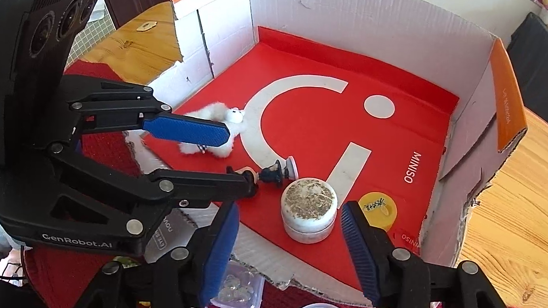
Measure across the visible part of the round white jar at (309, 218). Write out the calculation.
Real size ≈ 4.4 cm
Edge pixels: (308, 177), (311, 244)
Apparent size = √((311 - 308)² + (244 - 177)²) = 67 px
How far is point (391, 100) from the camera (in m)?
0.238
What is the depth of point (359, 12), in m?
0.213
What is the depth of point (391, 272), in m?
0.066
